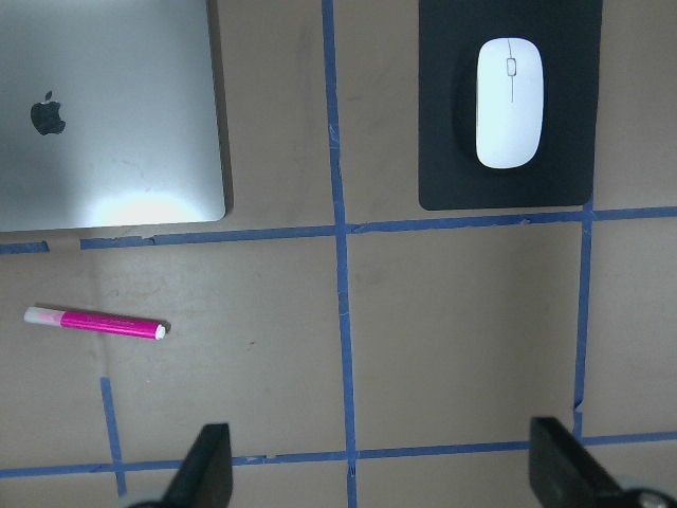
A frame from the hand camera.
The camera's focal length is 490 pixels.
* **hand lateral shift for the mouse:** right: 0.130m
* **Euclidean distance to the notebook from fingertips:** 0.395m
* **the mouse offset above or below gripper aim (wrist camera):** up: 0.161m
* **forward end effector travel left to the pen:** 0.302m
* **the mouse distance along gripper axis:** 0.281m
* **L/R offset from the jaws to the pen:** left: 0.247m
